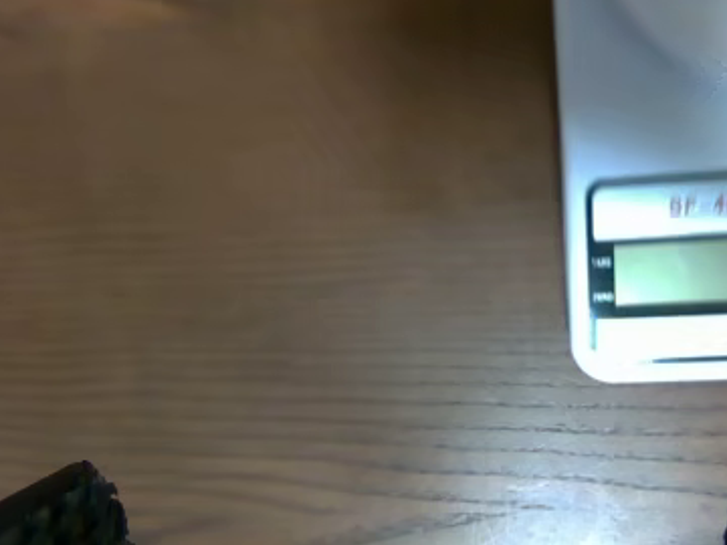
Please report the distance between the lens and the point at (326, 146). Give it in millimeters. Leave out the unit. 221
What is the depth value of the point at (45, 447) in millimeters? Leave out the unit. 262
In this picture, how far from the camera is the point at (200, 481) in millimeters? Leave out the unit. 247
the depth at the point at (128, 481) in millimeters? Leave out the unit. 255
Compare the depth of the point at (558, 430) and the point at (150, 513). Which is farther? point at (150, 513)
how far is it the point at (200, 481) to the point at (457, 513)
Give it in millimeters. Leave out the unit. 95
